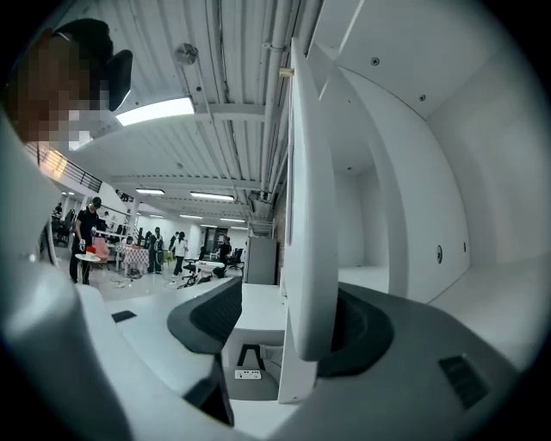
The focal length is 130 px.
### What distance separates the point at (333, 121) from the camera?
Depth: 8.8 inches.

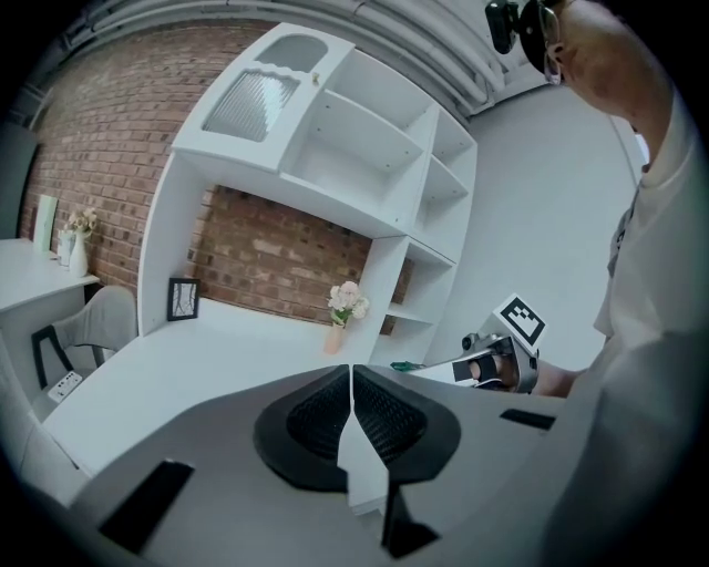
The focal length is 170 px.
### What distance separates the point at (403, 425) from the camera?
Depth: 2.5 inches.

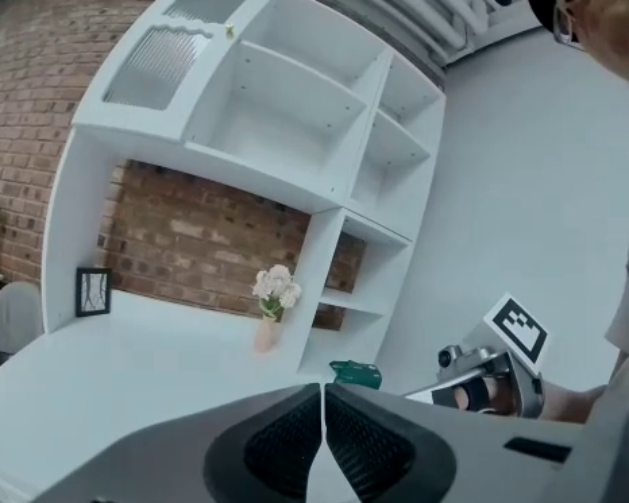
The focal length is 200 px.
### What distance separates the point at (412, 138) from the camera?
Depth: 23.7 inches.

